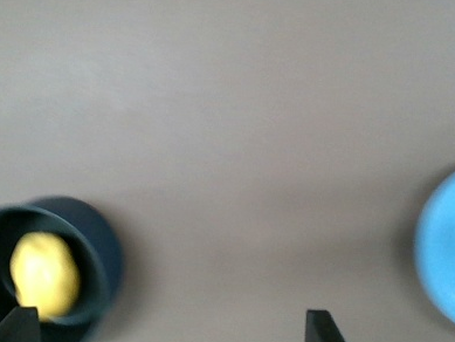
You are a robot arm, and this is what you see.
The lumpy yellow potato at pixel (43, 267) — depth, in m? approx. 0.466 m
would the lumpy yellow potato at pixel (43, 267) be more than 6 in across no
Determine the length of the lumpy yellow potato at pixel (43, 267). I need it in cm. approx. 9.2 cm
